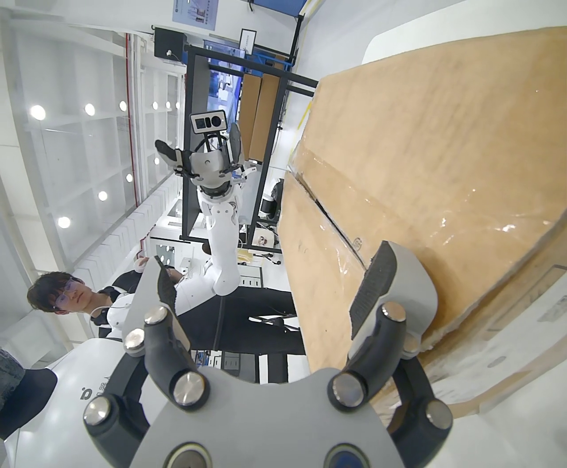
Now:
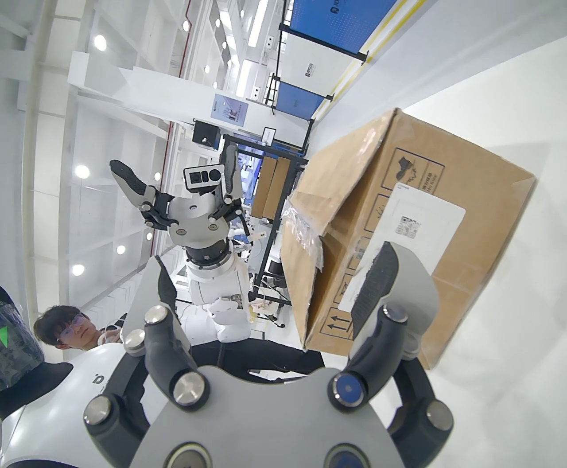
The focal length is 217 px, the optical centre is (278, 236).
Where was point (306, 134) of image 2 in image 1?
[294, 35]
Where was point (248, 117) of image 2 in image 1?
[220, 16]
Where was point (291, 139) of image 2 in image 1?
[276, 44]
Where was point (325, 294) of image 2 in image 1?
hidden
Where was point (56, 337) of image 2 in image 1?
[52, 305]
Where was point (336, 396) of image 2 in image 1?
on the gripper
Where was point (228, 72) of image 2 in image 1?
out of view
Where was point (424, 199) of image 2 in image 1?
out of view
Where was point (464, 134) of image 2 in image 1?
out of view
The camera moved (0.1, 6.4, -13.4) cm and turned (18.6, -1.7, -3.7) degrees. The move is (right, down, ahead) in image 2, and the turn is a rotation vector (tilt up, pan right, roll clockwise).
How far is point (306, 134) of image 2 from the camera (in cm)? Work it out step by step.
Match in image 1: (294, 35)
Lens distortion: too large to triangulate
Depth by eye: about 463.6 cm
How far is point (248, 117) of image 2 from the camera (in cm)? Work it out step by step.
Match in image 1: (220, 16)
Lens distortion: too large to triangulate
Depth by eye: about 444.3 cm
